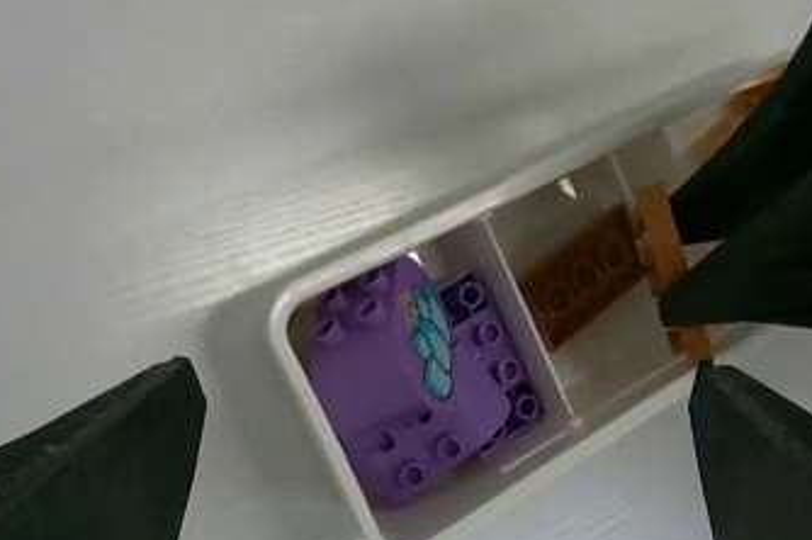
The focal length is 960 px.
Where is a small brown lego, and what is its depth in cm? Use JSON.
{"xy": [591, 268], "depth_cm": 38.9}
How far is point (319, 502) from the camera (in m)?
0.35
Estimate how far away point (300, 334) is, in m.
0.31
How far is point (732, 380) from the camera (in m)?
0.13
